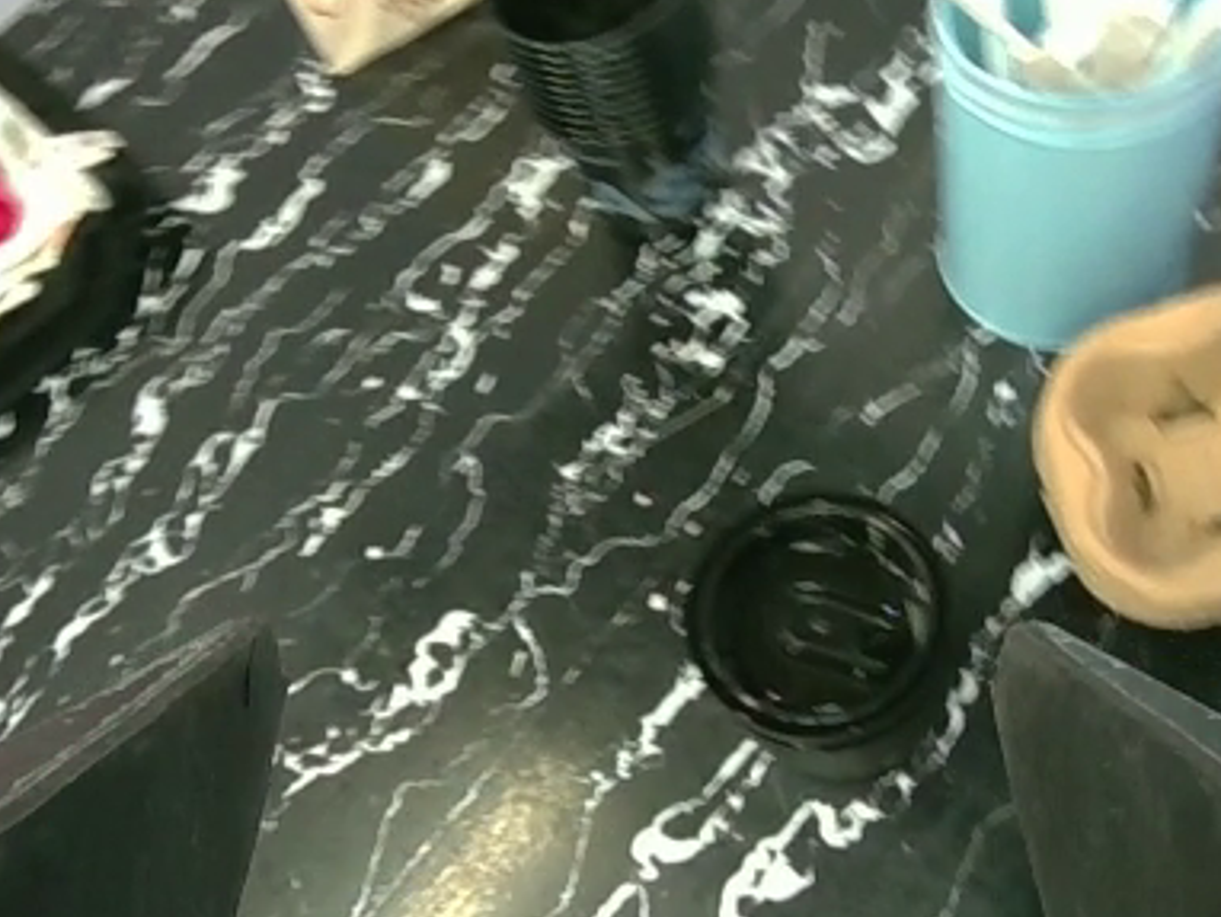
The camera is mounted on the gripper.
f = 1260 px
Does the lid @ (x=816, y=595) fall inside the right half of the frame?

yes

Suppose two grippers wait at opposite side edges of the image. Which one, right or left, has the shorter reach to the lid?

right

